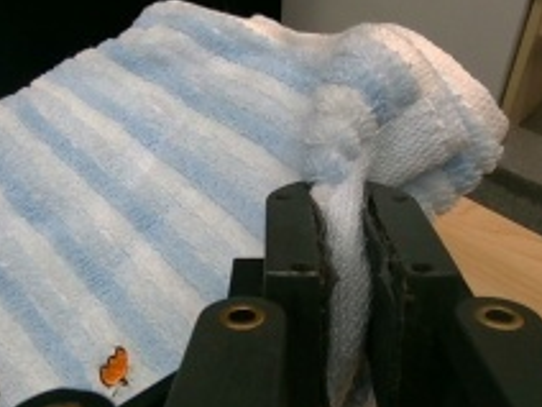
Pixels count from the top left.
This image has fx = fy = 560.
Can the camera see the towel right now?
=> yes
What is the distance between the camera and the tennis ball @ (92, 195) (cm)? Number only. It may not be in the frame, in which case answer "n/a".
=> n/a
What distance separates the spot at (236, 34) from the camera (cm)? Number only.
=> 18.0
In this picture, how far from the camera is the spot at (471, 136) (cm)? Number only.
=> 13.4
